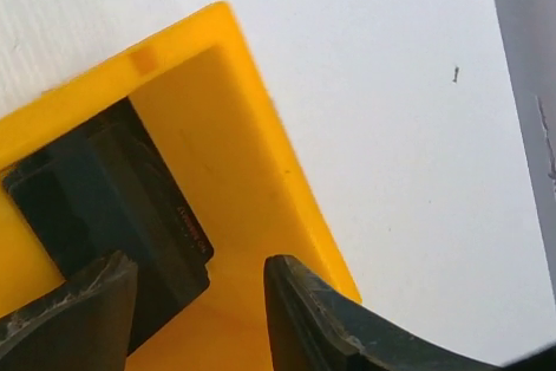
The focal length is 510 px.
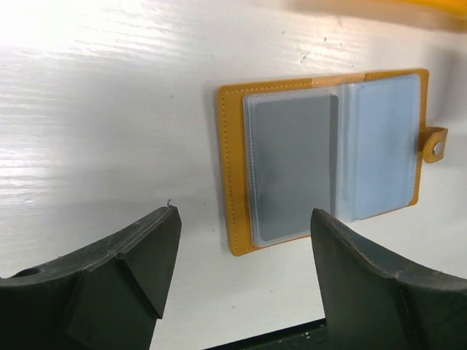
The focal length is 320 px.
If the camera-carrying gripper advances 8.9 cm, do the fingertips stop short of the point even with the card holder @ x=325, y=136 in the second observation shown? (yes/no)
no
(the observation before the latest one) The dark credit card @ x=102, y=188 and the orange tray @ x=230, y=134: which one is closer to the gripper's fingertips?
orange tray
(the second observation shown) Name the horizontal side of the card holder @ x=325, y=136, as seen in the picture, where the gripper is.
left
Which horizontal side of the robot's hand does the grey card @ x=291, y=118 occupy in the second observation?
right
